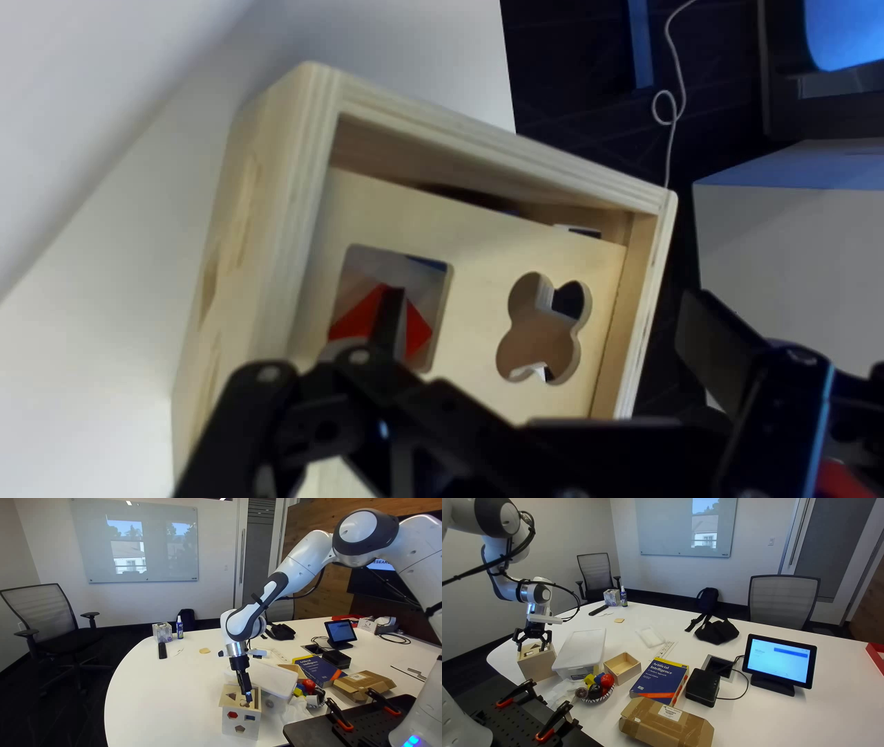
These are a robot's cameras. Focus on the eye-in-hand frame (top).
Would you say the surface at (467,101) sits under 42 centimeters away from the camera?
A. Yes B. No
A
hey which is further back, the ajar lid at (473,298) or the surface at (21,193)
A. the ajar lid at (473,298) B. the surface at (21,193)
A
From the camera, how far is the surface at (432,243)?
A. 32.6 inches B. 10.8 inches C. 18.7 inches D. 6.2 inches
D
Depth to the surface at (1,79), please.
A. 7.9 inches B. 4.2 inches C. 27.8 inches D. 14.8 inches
B
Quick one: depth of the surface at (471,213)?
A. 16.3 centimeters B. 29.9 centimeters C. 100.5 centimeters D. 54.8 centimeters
A
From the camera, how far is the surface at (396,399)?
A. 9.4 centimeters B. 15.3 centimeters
A
